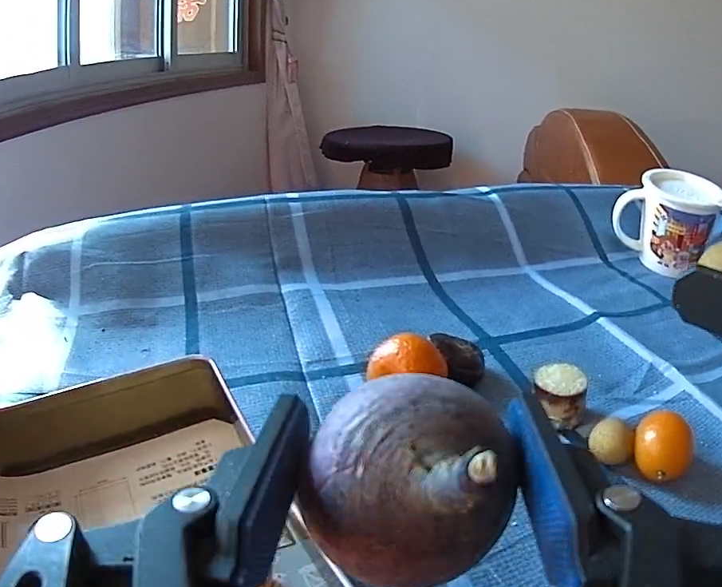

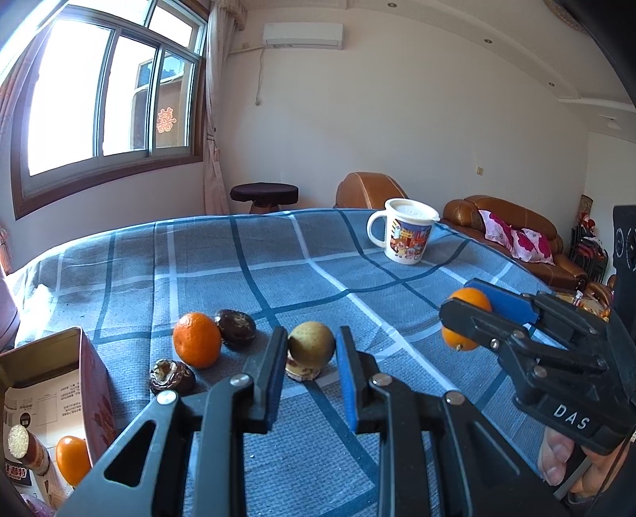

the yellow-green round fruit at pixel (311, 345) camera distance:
11.6 cm
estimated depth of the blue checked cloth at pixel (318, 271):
36.1 cm
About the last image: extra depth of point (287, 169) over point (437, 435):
223.3 cm
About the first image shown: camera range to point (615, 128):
133.0 cm
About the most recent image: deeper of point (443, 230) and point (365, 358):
point (443, 230)
